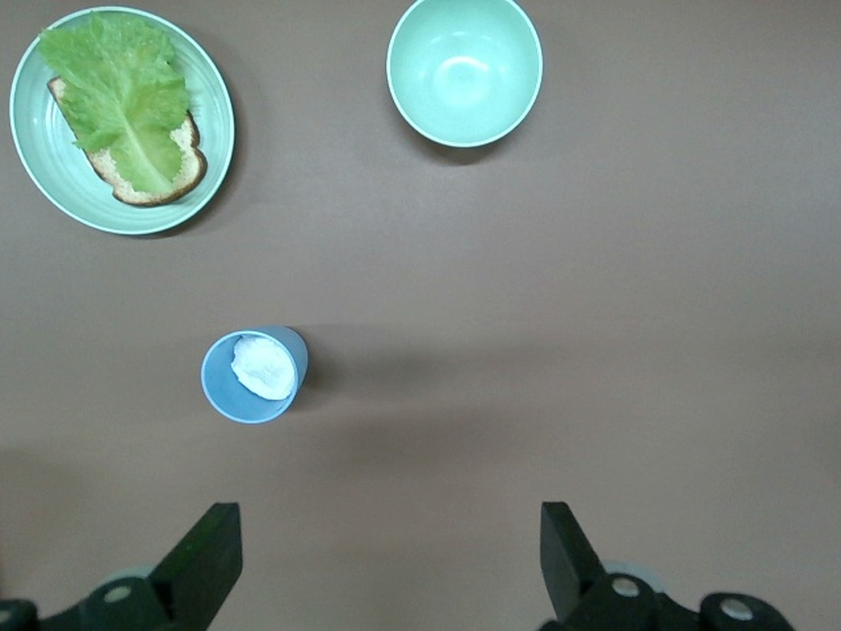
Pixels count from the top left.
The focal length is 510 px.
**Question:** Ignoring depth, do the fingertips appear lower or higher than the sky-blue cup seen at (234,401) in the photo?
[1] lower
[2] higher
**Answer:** 1

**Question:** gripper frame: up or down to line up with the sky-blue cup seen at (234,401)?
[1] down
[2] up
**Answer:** 1

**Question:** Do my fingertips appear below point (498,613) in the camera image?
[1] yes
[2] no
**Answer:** 2

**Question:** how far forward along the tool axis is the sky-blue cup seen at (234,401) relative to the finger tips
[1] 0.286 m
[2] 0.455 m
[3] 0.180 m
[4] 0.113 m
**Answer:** 1

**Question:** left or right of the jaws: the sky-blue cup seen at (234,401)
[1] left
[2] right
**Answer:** 1

